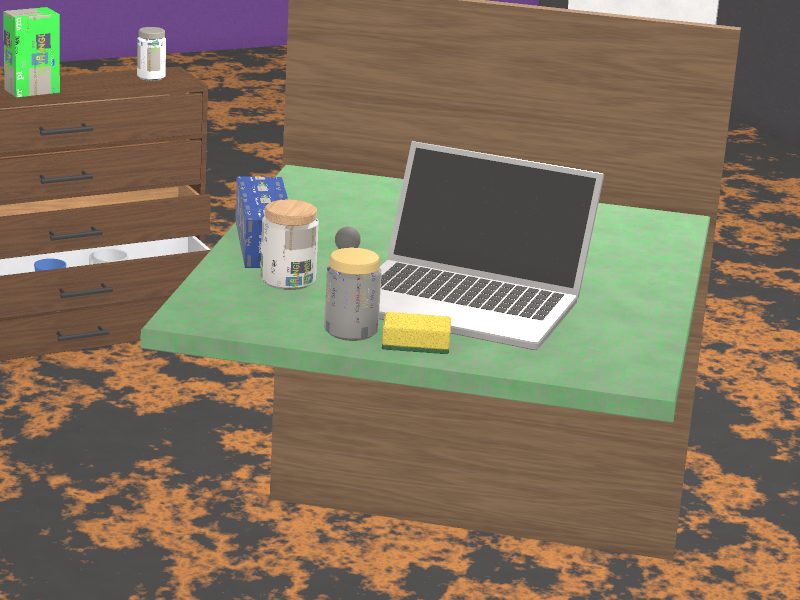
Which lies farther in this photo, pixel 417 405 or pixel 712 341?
pixel 712 341

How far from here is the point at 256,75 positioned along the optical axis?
6351mm

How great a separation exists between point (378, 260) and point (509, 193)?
1.065 ft

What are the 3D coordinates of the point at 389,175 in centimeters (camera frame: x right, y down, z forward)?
(-1.8, -21.5, 338.7)

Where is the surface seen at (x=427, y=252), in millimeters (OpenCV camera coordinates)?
(41, -71, 2944)

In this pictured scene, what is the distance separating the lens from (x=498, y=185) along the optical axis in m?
2.923

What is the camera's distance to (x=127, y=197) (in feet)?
14.338

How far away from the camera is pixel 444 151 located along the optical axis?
295.4 cm

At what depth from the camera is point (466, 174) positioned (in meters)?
2.940

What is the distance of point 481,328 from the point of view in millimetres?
2734

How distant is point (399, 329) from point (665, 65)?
82.5cm

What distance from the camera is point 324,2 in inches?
129.92

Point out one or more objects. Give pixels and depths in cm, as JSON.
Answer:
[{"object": "jar", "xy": [289, 244], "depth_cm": 282.4}, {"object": "ball", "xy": [347, 238], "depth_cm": 299.0}]

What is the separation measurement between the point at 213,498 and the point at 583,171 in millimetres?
1132

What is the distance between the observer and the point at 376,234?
10.160ft

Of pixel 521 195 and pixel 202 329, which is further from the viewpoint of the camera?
pixel 521 195

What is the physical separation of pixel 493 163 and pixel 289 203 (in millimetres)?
314

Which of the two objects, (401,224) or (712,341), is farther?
(712,341)
